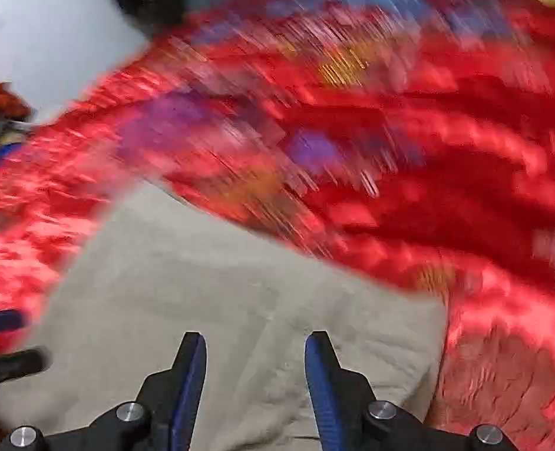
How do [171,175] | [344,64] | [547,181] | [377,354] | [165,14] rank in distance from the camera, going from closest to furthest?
[377,354], [547,181], [171,175], [344,64], [165,14]

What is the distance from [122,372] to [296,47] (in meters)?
0.65

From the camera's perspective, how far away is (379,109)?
0.42 metres

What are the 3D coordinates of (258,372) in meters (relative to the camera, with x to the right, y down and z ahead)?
(-0.012, 0.096, 0.226)

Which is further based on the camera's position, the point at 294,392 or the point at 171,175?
the point at 171,175

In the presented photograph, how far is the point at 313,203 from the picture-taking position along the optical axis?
0.34m

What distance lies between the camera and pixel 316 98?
482mm

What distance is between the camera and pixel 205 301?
26.6 centimetres

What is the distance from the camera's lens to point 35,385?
0.25 metres

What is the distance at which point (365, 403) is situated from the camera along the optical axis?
0.285ft

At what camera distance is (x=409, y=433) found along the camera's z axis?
0.07 m

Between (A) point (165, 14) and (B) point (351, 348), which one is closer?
(B) point (351, 348)

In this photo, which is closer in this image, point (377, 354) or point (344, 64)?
point (377, 354)

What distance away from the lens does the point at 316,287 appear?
0.23 m

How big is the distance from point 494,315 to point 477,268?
0.04 meters

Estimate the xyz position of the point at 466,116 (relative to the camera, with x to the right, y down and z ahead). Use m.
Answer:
(0.222, -0.128, 0.371)

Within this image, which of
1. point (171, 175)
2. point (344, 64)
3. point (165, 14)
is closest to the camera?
point (171, 175)

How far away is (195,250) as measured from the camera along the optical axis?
306mm

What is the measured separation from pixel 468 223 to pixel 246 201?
0.21m

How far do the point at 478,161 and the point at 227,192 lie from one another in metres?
0.26

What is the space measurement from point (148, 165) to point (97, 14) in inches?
96.93

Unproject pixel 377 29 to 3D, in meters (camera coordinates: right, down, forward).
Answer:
(0.211, -0.404, 0.653)

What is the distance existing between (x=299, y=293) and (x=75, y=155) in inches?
21.74
